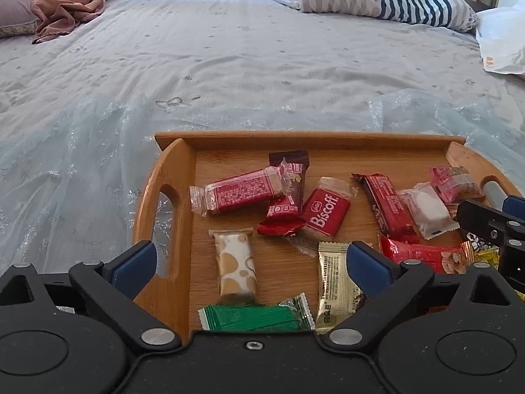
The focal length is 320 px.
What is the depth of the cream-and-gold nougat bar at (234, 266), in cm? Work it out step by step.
Physical size ~ 2.4 cm
Opposite edges: (218, 268), (254, 264)
Size in pixels = sqrt((254 - 218)**2 + (268 - 264)**2) = 36 px
Distance from the camera = focal length * physical size / size in pixels = 320 * 2.4 / 36 = 21.3 cm
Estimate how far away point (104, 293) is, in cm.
7.5
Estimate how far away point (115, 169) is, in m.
0.28
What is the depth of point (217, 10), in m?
0.91
